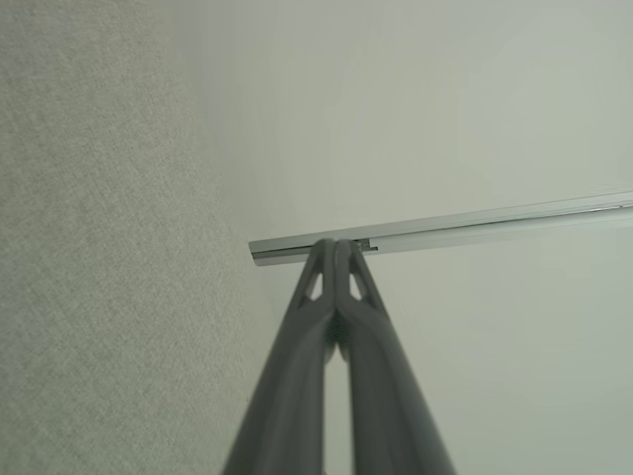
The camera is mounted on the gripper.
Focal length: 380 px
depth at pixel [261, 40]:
23.9 inches
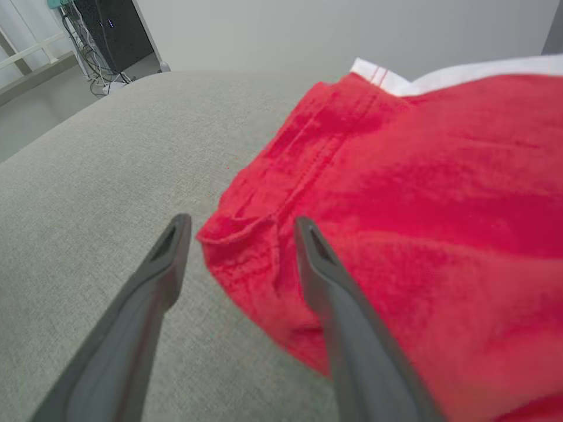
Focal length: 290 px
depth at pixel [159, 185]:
9.3 inches
